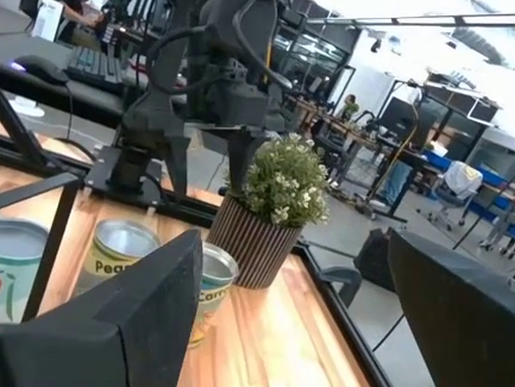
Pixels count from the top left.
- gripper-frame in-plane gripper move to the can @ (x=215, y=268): left 0.064 meters; down 0.181 meters
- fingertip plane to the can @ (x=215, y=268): 0.259 meters
